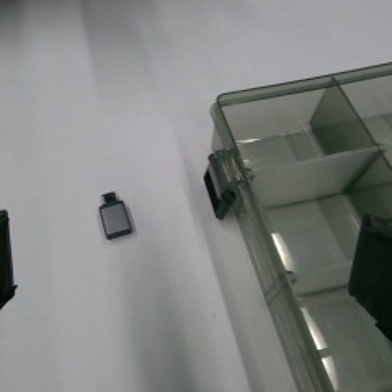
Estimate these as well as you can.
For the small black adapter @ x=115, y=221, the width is 16 mm.
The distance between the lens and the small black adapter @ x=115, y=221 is 192 mm.
